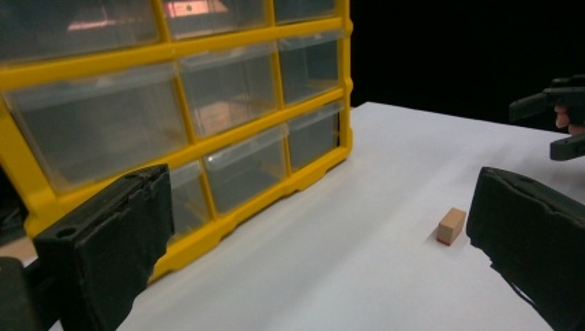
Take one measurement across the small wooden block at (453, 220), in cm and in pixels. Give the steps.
Real size ≈ 3.9 cm
Opposite edges: (443, 241), (459, 209)
Size in the image = √((459 − 443)² + (241 − 209)²) = 36 px
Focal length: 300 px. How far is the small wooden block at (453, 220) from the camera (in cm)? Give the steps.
Depth = focal length × real size ÷ size in the image = 300 × 3.9 ÷ 36 = 32.5 cm
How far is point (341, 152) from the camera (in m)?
0.473
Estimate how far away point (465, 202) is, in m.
0.374
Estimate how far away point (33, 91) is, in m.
0.202
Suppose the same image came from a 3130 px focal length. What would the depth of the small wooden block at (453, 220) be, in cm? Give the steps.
Depth = focal length × real size ÷ size in the image = 3130 × 3.9 ÷ 36 = 339.1 cm
